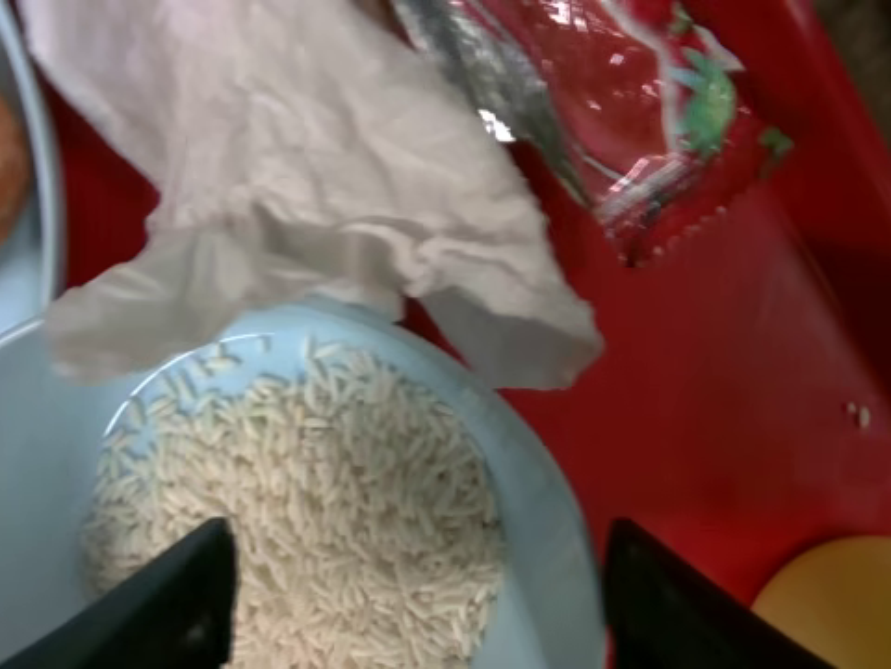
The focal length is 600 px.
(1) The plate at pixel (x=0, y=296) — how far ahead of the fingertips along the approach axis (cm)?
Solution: 4.2
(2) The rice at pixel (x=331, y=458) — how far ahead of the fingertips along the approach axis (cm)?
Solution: 2.6
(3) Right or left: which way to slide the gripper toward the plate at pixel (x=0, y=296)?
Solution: left
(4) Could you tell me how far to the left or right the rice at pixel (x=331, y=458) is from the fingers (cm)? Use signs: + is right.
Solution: -1.8
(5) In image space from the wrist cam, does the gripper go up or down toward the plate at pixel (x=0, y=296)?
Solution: up
